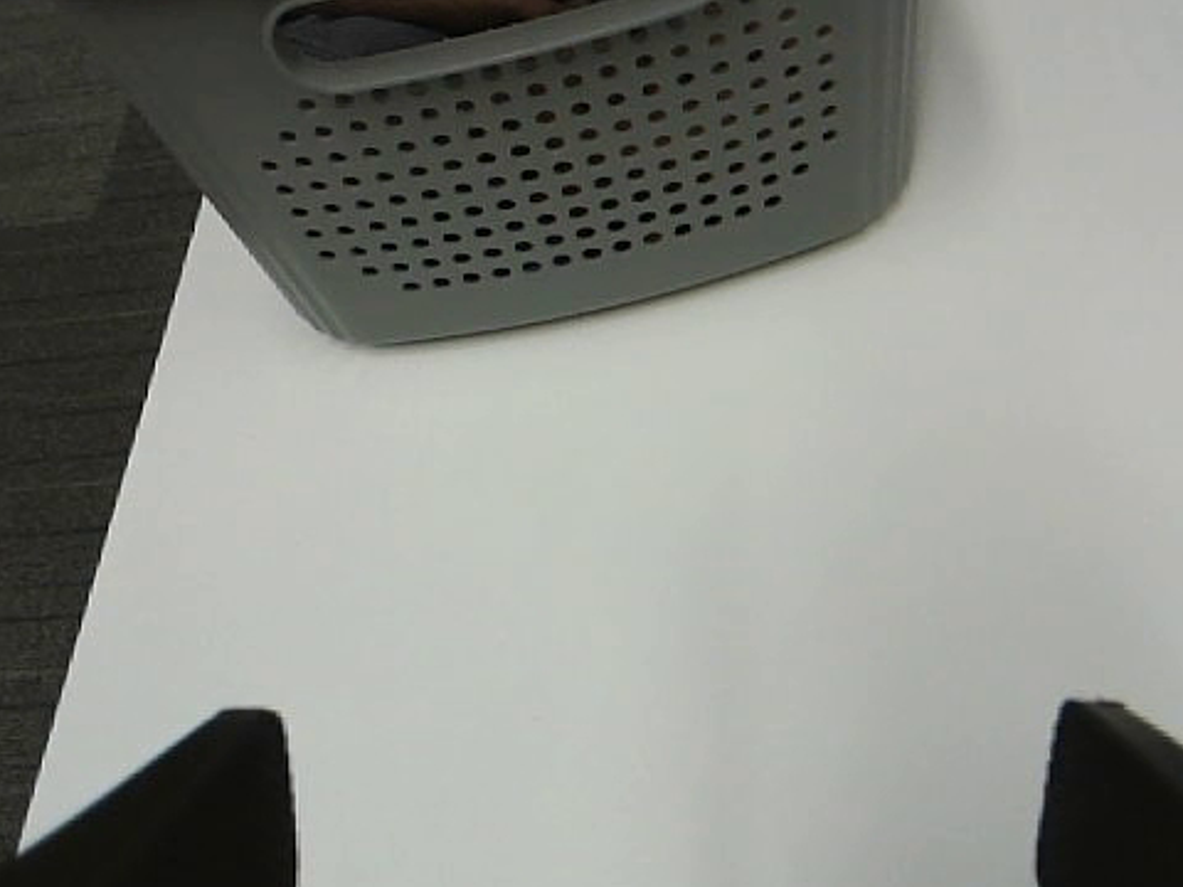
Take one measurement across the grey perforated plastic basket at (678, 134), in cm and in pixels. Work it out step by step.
True size ≈ 21.9 cm
Opposite edges: (193, 175), (911, 61)
Apparent size = √((911 − 193)² + (175 − 61)²) = 727 px
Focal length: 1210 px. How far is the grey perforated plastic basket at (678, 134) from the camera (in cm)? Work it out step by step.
Distance = focal length × true size / apparent size = 1210 × 21.9 / 727 = 36.4 cm
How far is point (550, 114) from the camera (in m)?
0.35
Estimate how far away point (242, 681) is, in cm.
38.6
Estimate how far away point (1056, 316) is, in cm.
40.2
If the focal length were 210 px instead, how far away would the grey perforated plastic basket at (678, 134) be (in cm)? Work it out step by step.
Distance = focal length × true size / apparent size = 210 × 21.9 / 727 = 6.3 cm
